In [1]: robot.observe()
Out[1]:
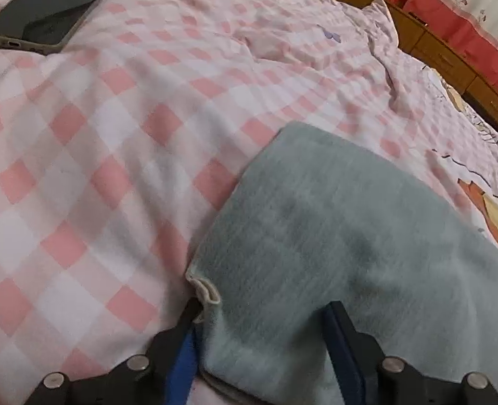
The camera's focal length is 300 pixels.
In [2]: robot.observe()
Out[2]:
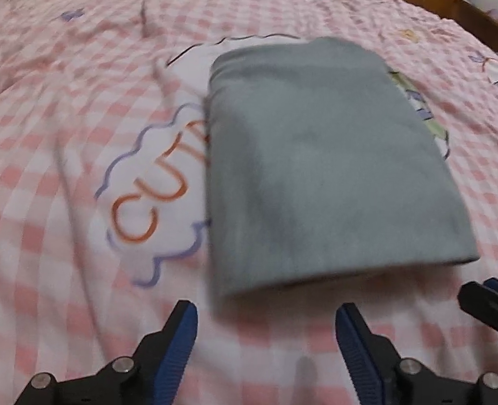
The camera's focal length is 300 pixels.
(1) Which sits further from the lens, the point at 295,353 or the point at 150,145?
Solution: the point at 150,145
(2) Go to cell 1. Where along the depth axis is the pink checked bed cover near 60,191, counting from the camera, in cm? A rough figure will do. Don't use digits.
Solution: ten centimetres
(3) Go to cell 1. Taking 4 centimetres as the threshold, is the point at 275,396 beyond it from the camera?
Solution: yes
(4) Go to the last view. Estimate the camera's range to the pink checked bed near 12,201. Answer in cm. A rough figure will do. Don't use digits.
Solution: fourteen centimetres
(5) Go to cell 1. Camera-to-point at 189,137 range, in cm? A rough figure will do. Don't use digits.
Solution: thirteen centimetres
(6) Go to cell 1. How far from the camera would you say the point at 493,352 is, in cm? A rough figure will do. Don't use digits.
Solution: eleven centimetres
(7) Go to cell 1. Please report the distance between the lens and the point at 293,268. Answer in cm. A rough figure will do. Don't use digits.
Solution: eleven centimetres
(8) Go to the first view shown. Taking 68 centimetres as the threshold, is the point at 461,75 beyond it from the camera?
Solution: yes
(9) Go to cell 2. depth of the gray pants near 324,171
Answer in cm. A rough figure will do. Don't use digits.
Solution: fifteen centimetres
